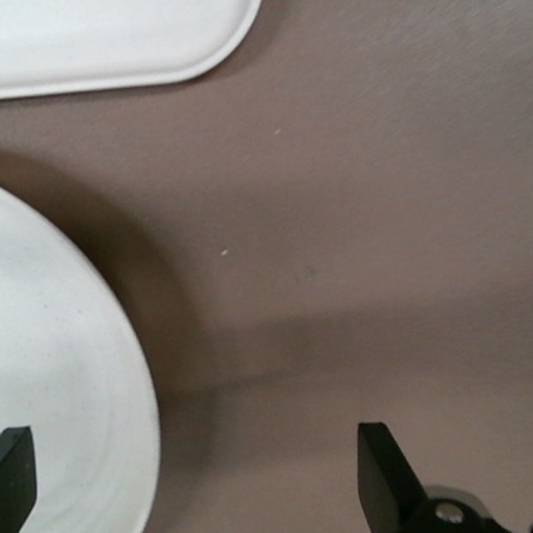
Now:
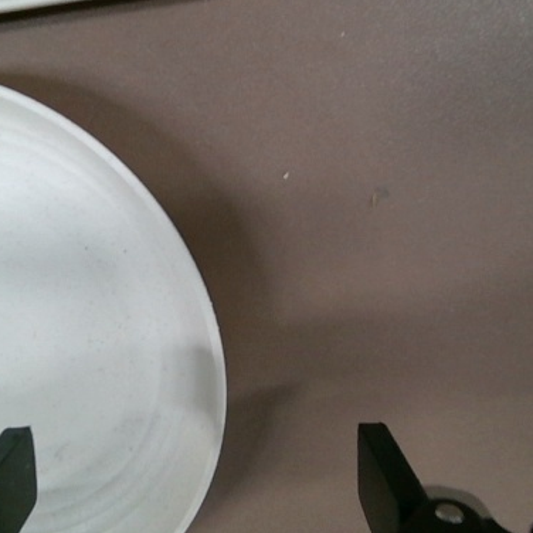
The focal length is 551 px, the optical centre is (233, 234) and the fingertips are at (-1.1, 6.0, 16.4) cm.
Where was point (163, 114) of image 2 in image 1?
[114, 191]
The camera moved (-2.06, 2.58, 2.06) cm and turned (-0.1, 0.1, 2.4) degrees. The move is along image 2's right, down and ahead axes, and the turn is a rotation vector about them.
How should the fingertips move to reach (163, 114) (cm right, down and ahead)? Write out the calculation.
Same point in image 1: (114, 191)
Lens distortion: small
Without the rotation = (114, 191) rotated by (0.1, -0.1, -2.4) degrees = (111, 195)
Shift in y = 195 − 114 = 81 px
Pixels from centre = 195 − 234 = -39 px
Depth = (focal length × move down − pixels from centre × move ahead) / shift = (551 × 2.58 − (-39) × 2.06) / 81 = (1421.58 − (-80.34)) / 81 = 1501.92 / 81 = 18.5 cm
Right of the camera = (x − centre x) × depth / focal length = (163 − 233) × 18.5 / 551 = -2.4 cm
Down from the camera = (y − centre y) × depth / focal length = (114 − 234) × 18.5 / 551 = -4.0 cm
From the fingertips = (right, down, depth) − fingertips = (-2.4, -4.0, 18.5) − (-1.1, 6.0, 16.4) = (-1.3, -10.0, 2.1) cm
Between the fingers? no
